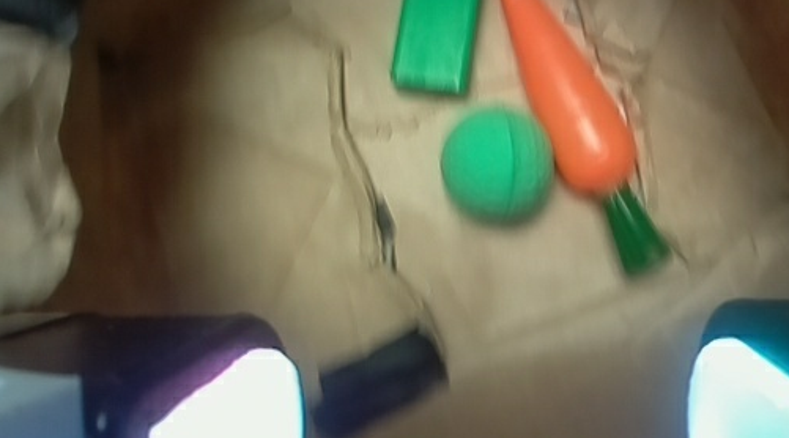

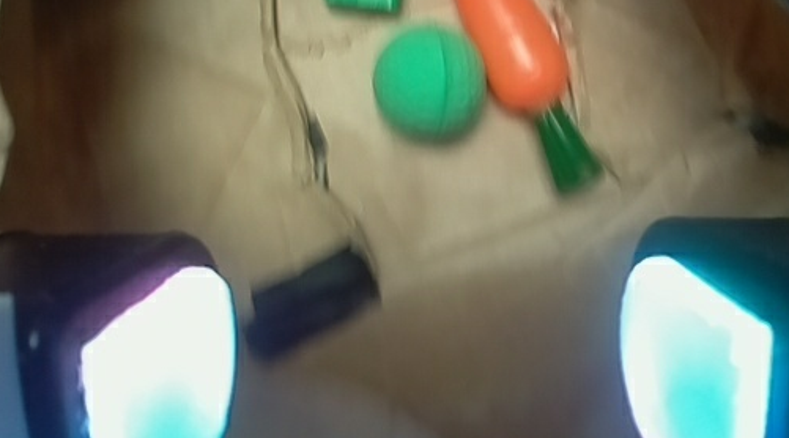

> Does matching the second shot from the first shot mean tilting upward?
no
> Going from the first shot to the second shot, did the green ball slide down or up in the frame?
up
